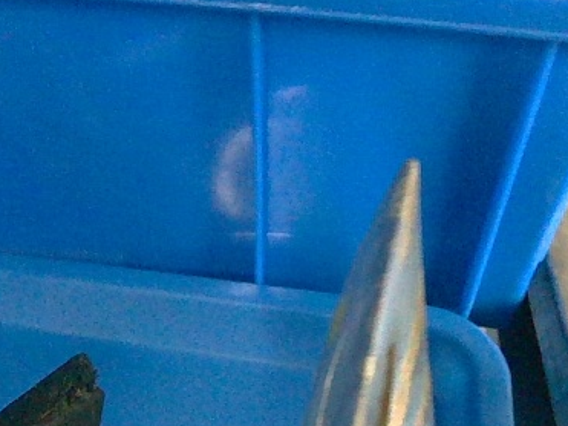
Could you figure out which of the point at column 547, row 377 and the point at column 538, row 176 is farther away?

point at column 547, row 377

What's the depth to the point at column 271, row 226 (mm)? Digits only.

261

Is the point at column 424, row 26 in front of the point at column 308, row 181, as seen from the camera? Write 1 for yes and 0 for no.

1

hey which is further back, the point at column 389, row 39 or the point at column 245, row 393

point at column 245, row 393

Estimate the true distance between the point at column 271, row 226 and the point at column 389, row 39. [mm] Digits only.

96

